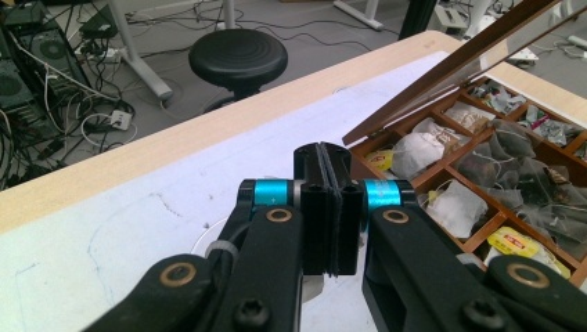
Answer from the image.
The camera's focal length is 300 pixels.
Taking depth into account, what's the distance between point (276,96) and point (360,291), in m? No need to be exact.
about 0.30 m
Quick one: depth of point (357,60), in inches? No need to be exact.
about 21 in
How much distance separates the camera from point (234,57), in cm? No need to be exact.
about 91 cm
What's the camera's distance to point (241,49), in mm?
about 947 mm
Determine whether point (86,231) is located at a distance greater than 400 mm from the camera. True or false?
false
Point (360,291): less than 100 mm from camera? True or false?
false
